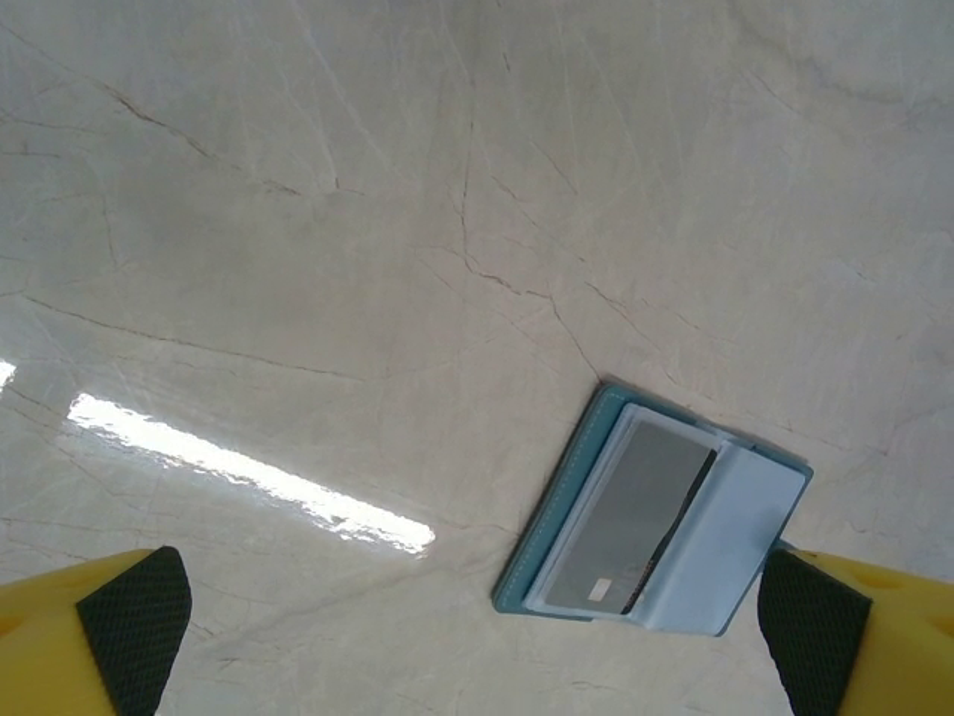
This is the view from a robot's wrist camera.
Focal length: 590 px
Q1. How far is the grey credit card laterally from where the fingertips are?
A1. 6.2cm right

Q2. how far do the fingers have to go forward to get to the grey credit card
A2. about 12.0cm

